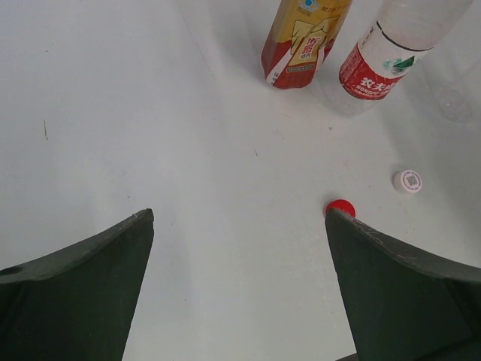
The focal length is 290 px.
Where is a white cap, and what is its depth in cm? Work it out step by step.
Location: (408, 183)
Opposite edges: (393, 182), (422, 182)
Apparent size = 422 - 393 = 29 px
Actual size ≈ 3.4 cm
Distance = focal length * actual size / apparent size = 290 * 3.4 / 29 = 34.0 cm
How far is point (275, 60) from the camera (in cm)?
33.6
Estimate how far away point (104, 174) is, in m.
0.317
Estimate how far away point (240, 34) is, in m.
0.401
